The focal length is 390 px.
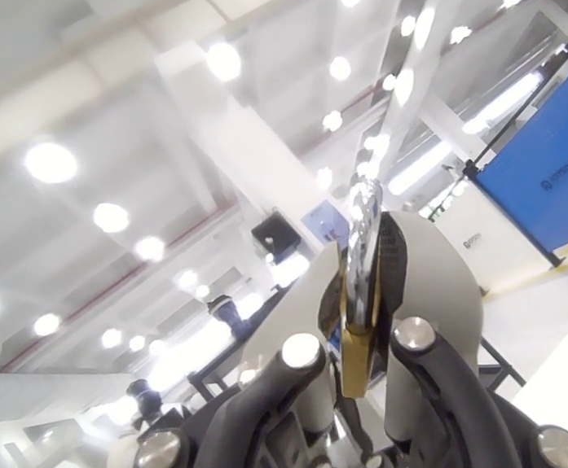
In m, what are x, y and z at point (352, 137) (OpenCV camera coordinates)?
(1.021, -1.484, 6.017)

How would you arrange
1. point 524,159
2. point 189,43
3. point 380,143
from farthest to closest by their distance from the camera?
point 380,143, point 189,43, point 524,159

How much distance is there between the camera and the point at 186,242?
19.426 ft

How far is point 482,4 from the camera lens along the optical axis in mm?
5249

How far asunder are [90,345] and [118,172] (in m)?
3.29

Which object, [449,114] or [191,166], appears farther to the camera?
[449,114]

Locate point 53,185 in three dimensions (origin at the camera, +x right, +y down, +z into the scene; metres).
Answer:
(-2.058, -0.425, 3.988)

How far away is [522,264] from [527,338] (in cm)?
131.9

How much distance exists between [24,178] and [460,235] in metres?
4.10

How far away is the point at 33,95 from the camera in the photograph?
2.99 metres

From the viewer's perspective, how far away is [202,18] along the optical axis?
10.369 ft

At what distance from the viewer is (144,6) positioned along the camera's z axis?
3160 mm

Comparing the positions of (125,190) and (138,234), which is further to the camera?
(138,234)

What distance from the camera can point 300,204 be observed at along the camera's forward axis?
129.88 inches

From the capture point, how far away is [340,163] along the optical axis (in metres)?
6.15

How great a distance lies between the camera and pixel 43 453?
5.79m

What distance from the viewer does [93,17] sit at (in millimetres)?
3288

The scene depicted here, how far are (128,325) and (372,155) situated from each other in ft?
15.35

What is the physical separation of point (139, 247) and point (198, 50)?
121.71 inches

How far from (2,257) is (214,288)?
3234mm

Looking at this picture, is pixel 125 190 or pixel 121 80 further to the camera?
pixel 125 190

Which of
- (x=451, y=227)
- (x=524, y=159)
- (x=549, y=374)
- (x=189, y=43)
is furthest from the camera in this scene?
(x=451, y=227)

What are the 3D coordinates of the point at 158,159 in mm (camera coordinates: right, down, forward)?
(-1313, -785, 4533)
